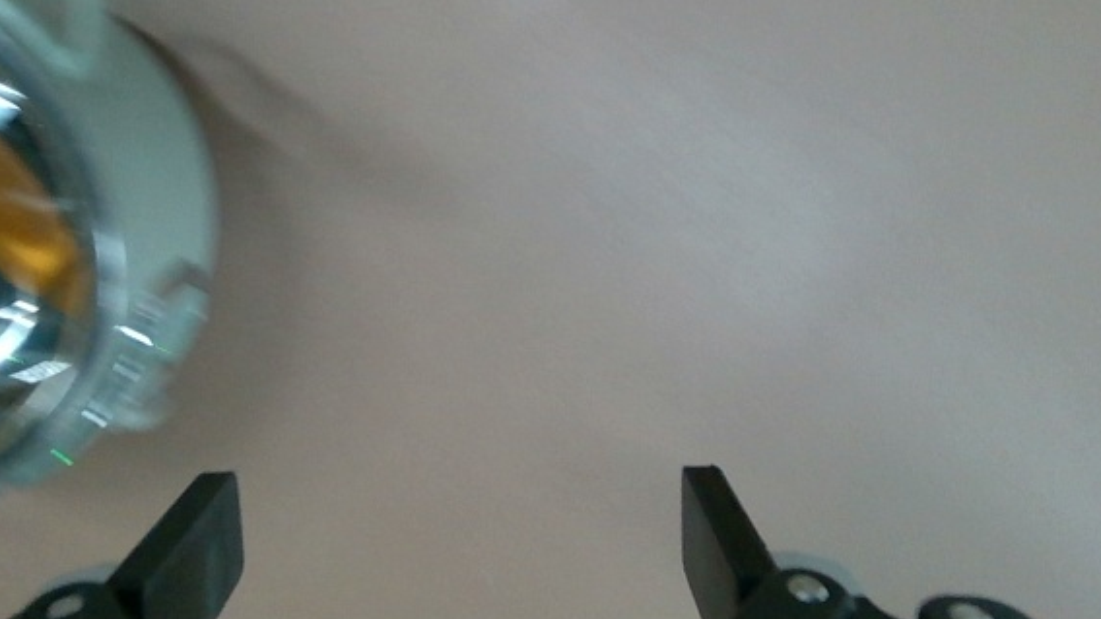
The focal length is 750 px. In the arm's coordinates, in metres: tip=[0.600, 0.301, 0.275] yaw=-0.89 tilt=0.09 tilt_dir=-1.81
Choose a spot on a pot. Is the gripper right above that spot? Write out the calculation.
Pot: pixel (26, 299)
Spot straight below the gripper: (463, 218)
Error right in the image ~ -0.194 m
Error up in the image ~ -0.010 m
Image right, in the arm's axes = (cos(yaw), sin(yaw)) = (cos(-0.89), sin(-0.89)) = (0.629, -0.777)
Image up, in the arm's axes = (-sin(yaw), cos(yaw)) = (0.777, 0.629)
Move = error right * image right + error up * image up = -0.194 * (0.629, -0.777) + (-0.010) * (0.777, 0.629) = (-0.130, 0.144) m
Goal = tip + move = (0.600, 0.301) + (-0.130, 0.144) = (0.470, 0.445) m
Distance to move = sqrt((-0.130)**2 + 0.144**2) = 0.194 m
Lined up (within 0.02 m)? 0.194 >= 0.02, so no
